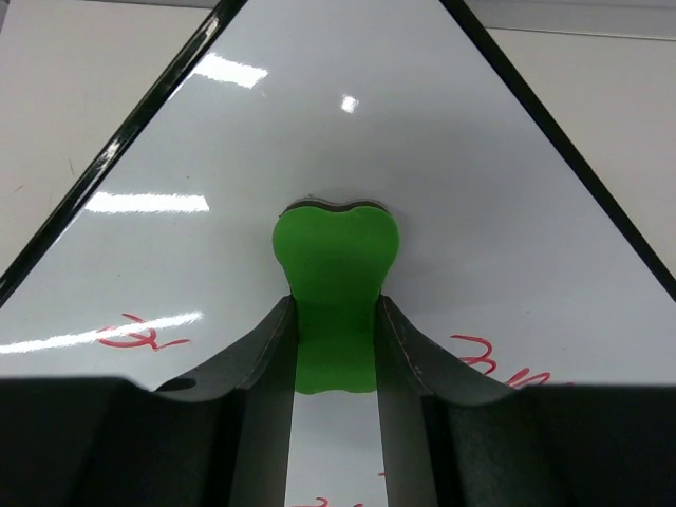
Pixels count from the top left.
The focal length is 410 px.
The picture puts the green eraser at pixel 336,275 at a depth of 14.1 cm.
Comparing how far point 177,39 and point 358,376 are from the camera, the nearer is point 358,376.
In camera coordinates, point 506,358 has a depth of 17.6 cm.
